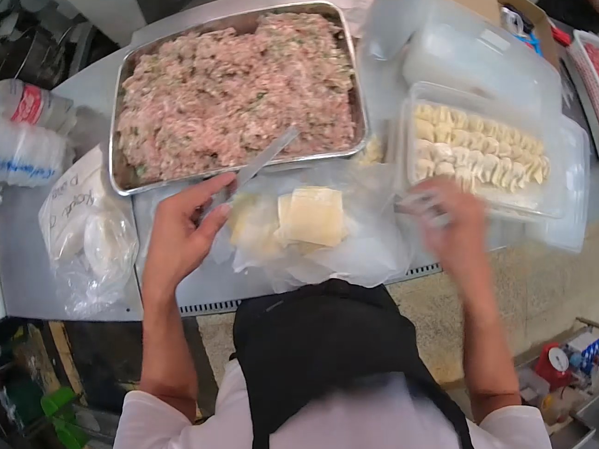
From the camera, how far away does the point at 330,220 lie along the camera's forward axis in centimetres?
45.7

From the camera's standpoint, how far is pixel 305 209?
45.6 centimetres

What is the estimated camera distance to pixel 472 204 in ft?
0.821

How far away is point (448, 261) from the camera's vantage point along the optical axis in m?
0.267

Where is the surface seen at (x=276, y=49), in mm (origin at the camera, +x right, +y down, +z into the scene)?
(-48, -323, 450)

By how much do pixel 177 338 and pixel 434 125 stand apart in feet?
1.472

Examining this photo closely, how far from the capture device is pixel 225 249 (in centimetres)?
49.6

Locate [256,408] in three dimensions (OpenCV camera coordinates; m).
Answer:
(-0.039, 0.151, 0.198)

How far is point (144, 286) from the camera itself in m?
0.263

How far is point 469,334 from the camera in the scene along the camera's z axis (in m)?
0.293

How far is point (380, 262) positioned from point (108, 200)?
0.514 metres

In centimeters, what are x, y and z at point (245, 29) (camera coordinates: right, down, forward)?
(-11.4, -38.4, 45.7)

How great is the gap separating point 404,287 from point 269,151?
1.268m

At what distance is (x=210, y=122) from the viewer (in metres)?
0.458

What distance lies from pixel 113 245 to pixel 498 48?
2.839ft

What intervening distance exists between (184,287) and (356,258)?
1.121 ft

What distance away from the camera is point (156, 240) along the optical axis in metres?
0.260
